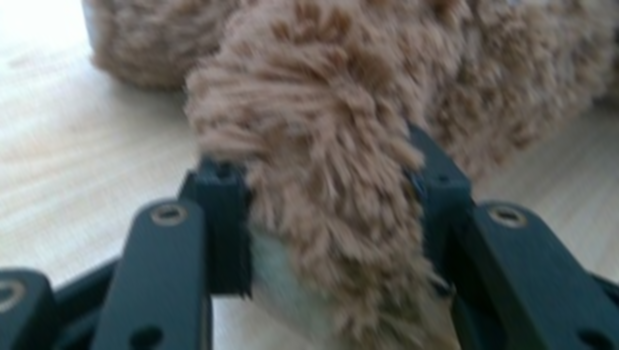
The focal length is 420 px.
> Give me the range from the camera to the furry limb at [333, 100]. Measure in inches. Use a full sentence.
Looking through the camera, the furry limb at [333, 100] is about 3.5 inches away.
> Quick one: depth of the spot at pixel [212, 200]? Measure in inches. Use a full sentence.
Seen from the camera, the spot at pixel [212, 200] lies at a depth of 3.3 inches.
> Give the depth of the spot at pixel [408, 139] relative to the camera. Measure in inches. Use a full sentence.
The depth of the spot at pixel [408, 139] is 3.5 inches.
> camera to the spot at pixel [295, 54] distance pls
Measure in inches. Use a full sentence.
The spot at pixel [295, 54] is at a depth of 3.6 inches.
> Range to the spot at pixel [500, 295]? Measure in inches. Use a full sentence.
The photo places the spot at pixel [500, 295] at a depth of 2.5 inches.
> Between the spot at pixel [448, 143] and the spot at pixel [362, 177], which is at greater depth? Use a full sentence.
Measured from the camera, the farther of the spot at pixel [448, 143] and the spot at pixel [362, 177] is the spot at pixel [448, 143].
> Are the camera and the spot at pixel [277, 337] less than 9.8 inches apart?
Yes.
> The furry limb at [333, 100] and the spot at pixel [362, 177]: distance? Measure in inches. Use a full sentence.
As the crow flies, the furry limb at [333, 100] to the spot at pixel [362, 177] is 0.8 inches.
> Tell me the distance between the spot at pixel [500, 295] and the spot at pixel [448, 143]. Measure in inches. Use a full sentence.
As the crow flies, the spot at pixel [500, 295] to the spot at pixel [448, 143] is 3.0 inches.
